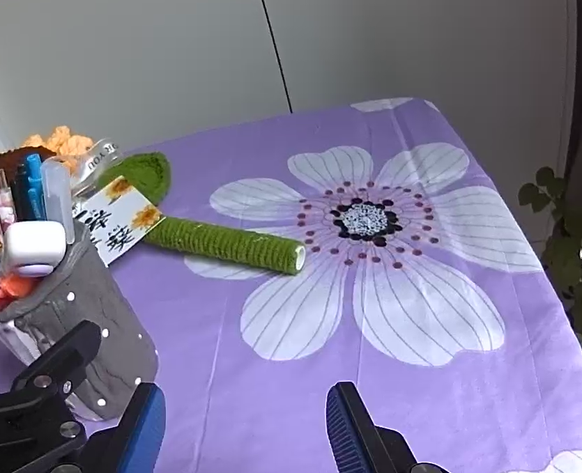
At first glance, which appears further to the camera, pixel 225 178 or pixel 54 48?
pixel 54 48

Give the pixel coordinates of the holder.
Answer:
(105, 335)

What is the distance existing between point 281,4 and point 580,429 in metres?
0.63

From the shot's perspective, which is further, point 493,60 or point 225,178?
point 493,60

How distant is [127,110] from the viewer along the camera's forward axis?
0.68m

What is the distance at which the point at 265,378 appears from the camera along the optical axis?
0.22 meters

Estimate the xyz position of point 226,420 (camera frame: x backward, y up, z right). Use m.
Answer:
(-0.206, -0.095, -0.032)

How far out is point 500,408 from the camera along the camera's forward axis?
0.593 ft

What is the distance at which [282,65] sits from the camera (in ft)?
2.12

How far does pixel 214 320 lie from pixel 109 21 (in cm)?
55.8

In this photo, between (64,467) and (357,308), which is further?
(357,308)

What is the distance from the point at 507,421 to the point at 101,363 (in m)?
0.20

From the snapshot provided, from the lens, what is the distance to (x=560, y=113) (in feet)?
2.25

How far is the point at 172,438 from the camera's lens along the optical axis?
0.20 metres

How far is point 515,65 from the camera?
636mm

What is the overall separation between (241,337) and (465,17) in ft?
2.05

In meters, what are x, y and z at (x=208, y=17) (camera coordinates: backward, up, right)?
(-0.591, 0.340, -0.117)

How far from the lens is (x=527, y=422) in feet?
0.56
